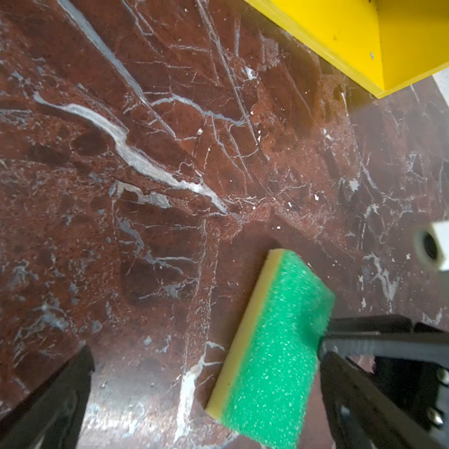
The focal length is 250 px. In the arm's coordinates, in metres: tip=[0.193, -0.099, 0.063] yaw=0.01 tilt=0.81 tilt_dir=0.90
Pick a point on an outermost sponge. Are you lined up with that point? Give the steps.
Outermost sponge: pixel (262, 388)
Where the gripper would land, going straight down: (143, 332)
Gap right in the image ≈ 0.072 m
Gap up in the image ≈ -0.039 m
Image right, in the arm's axes = (cos(yaw), sin(yaw)) = (cos(0.01), sin(0.01)) = (1.000, 0.010)
Image up, in the arm's axes = (-sin(yaw), cos(yaw)) = (-0.010, 1.000)
Move = gap right × image right + gap up × image up = 0.072 × (1.000, 0.010) + (-0.039) × (-0.010, 1.000) = (0.072, -0.038) m
Goal = tip + move = (0.193, -0.099) + (0.072, -0.038) = (0.265, -0.137) m
Distance to move = √(0.072² + (-0.038)²) = 0.081 m
Lined up (within 0.02 m)? 0.081 ≥ 0.02, so no
